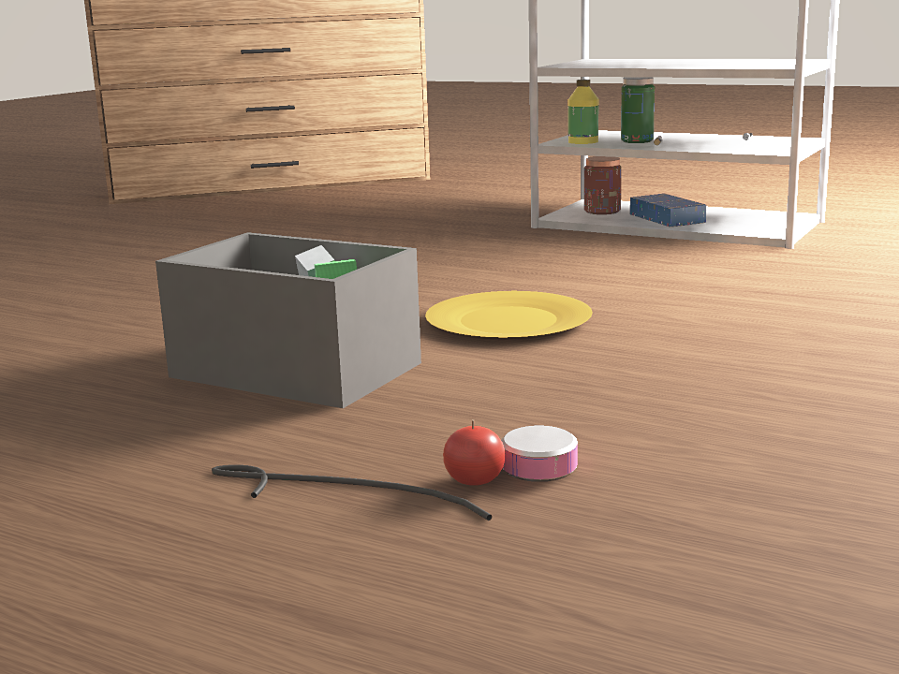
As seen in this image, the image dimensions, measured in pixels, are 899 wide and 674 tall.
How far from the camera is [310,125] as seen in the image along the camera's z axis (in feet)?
9.96

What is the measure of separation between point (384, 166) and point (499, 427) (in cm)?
185.4

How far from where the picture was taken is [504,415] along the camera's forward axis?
1.42 metres

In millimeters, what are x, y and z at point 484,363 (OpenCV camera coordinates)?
(50, 38, 1612)

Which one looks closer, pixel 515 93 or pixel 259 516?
pixel 259 516

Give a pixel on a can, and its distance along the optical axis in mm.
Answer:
(539, 453), 1212 mm

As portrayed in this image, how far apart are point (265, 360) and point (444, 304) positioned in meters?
0.44

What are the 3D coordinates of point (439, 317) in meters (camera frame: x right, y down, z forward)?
(-0.016, -0.031, 1.800)

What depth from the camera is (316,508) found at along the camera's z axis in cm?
117.7

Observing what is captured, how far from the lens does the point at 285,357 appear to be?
1482 mm

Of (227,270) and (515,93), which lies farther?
(515,93)

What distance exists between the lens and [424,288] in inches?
79.74

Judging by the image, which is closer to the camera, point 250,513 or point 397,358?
point 250,513

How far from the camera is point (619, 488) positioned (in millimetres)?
1201

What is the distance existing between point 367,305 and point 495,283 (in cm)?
60.1

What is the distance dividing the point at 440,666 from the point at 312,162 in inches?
91.33

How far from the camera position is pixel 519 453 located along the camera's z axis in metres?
1.22

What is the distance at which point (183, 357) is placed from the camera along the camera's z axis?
5.166 feet
